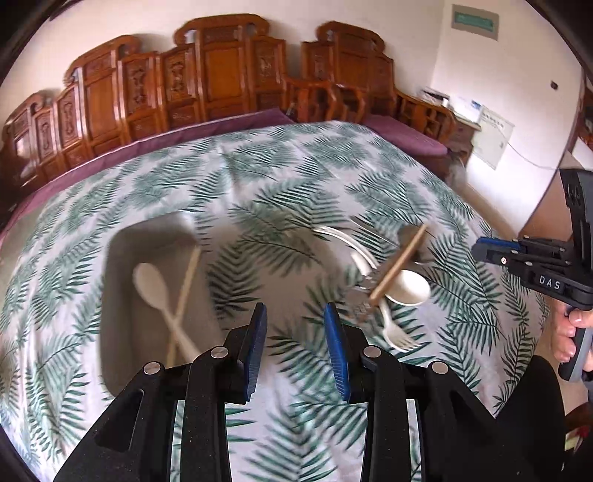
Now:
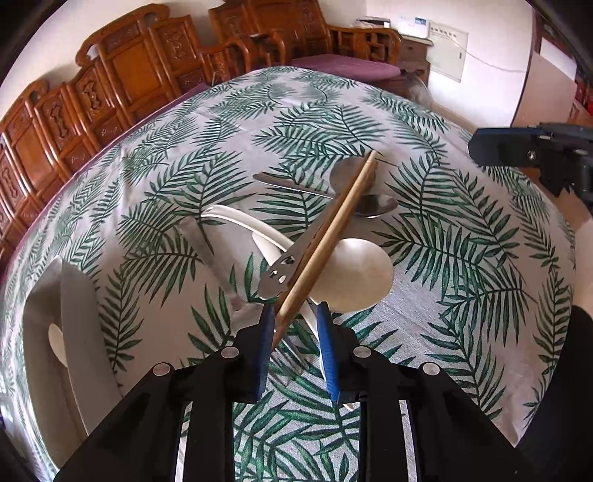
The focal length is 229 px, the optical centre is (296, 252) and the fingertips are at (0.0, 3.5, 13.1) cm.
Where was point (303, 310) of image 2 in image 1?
[380, 301]
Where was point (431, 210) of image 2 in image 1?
[449, 269]
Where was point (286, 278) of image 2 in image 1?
[374, 282]
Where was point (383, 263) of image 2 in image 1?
[425, 287]
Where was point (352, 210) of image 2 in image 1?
[409, 256]
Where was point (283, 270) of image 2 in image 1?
[374, 277]
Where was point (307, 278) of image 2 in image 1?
[385, 285]
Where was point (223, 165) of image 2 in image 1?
[326, 201]
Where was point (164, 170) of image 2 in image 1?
[272, 183]
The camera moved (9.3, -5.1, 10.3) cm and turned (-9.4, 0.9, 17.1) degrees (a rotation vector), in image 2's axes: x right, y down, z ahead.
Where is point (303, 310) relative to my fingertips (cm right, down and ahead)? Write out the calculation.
Match in image 1: (380, 301)
Lens distortion: too large to triangulate
Estimated depth ≈ 14.3 cm
Right of the camera = (x − centre x) × depth / focal length = (303 − 296) × 14.3 / 229 = 0.4 cm
Down from the camera = (y − centre y) × depth / focal length = (310 − 252) × 14.3 / 229 = 3.6 cm
From the fingertips = (right, down, depth) − fingertips = (0.4, 3.6, 14.3) − (0.0, 3.5, 13.1) = (0.4, 0.1, 1.2) cm
Would the fingertips close on that exact spot? maybe
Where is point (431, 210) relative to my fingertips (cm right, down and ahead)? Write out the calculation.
Match in image 1: (449, 269)
Lens distortion: too large to triangulate
Estimated depth ≈ 18.3 cm
Right of the camera ≈ 12.6 cm
Down from the camera ≈ -3.9 cm
From the fingertips = (right, down, depth) − fingertips = (12.6, -3.9, 18.3) − (0.0, 3.5, 13.1) = (12.6, -7.4, 5.2) cm
Would the fingertips close on that exact spot? no
